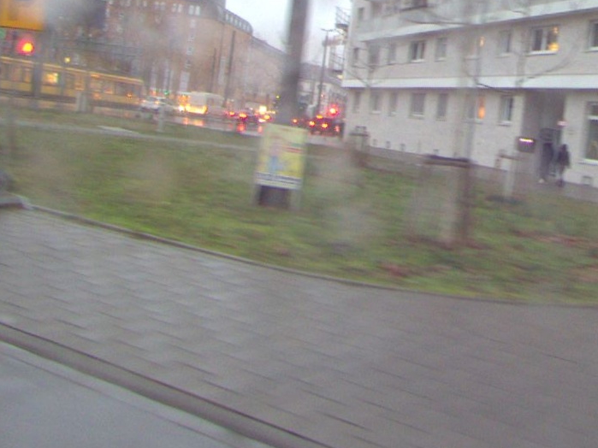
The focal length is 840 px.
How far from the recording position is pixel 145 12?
10132 millimetres

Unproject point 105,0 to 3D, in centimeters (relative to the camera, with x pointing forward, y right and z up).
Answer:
(1006, -215, 247)

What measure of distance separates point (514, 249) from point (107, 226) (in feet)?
16.7

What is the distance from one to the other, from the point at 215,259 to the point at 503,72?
3284cm

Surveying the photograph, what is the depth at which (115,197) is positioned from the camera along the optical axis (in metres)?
12.2

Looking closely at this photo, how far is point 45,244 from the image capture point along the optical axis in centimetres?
841

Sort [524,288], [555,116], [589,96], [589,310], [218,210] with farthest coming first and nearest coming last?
[555,116]
[589,96]
[218,210]
[524,288]
[589,310]

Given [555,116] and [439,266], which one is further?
[555,116]

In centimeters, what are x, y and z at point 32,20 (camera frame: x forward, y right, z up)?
(998, -289, 220)

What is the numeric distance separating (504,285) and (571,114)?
27443 millimetres

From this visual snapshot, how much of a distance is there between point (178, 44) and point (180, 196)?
327cm

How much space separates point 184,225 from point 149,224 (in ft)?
1.50

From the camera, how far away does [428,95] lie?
4826 cm

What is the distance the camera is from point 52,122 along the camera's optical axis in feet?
33.3

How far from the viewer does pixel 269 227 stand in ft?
36.3

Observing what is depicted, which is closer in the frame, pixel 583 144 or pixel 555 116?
pixel 583 144

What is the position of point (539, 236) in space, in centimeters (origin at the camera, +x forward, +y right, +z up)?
(1262, 368, -21)

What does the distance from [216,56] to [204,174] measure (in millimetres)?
6875

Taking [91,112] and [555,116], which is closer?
[91,112]

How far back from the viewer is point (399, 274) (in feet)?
27.7

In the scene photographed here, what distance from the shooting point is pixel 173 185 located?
14.6 metres

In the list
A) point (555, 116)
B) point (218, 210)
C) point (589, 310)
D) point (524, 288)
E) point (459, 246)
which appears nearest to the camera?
point (589, 310)

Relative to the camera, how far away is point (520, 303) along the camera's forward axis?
7674 mm
